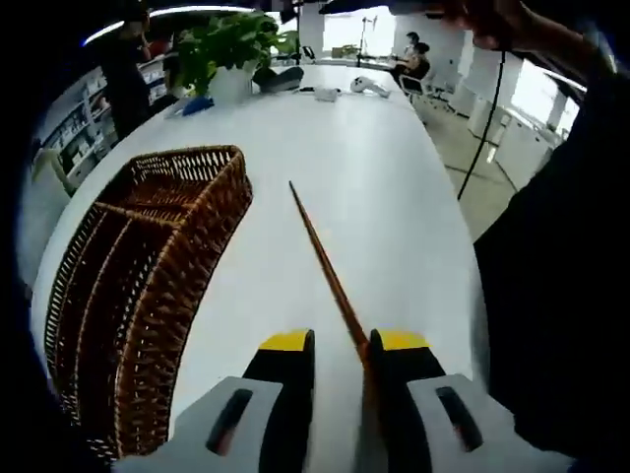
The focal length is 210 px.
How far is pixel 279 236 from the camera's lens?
0.567 feet

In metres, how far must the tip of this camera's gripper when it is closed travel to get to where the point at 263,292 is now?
0.056

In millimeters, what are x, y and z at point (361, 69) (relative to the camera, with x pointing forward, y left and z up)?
(889, -150, 1003)

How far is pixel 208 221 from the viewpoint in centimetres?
13.4

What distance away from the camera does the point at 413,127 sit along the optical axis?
31.2 cm

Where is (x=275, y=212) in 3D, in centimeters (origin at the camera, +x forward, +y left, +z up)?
(19.0, 5.7, 2.9)

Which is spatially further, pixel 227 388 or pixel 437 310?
pixel 437 310

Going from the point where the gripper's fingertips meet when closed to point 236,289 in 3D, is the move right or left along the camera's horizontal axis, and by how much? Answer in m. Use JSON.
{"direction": "left", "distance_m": 0.074}

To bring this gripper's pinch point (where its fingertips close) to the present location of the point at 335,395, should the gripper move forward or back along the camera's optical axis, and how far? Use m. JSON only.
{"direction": "back", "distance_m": 0.022}

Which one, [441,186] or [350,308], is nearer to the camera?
[350,308]

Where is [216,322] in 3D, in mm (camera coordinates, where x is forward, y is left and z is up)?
(129, 89, -59)

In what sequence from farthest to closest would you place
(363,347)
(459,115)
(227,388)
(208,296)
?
(459,115), (208,296), (363,347), (227,388)

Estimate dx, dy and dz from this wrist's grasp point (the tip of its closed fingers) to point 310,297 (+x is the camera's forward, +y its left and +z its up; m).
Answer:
(0.018, 0.015, 0.013)

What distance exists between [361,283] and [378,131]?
258 millimetres

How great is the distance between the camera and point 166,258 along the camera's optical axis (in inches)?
3.78

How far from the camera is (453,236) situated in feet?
0.554

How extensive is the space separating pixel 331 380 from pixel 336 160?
22.8 centimetres

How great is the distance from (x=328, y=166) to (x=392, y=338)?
0.648ft

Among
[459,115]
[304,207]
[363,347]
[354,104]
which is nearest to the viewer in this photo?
[363,347]

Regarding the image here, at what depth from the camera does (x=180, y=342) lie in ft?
0.352

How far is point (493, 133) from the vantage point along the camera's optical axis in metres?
1.954

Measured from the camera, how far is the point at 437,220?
0.181 m

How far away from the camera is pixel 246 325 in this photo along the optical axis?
12.9 centimetres

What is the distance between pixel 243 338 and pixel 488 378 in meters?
0.180

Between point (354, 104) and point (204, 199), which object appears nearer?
point (204, 199)

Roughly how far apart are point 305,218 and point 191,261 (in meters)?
0.101

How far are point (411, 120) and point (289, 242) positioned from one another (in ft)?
1.126
